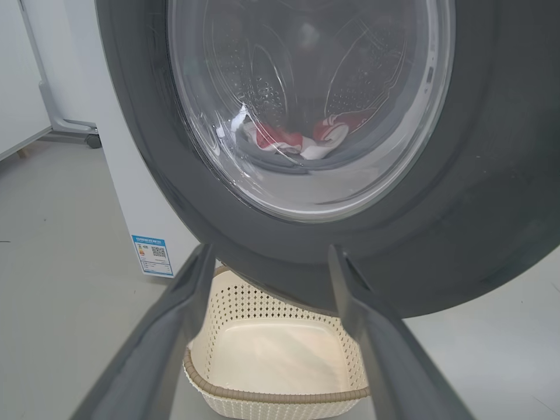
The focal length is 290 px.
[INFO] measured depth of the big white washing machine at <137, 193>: 489mm.
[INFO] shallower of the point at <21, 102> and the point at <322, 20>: The point at <322, 20>.
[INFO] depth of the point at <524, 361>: 560mm.
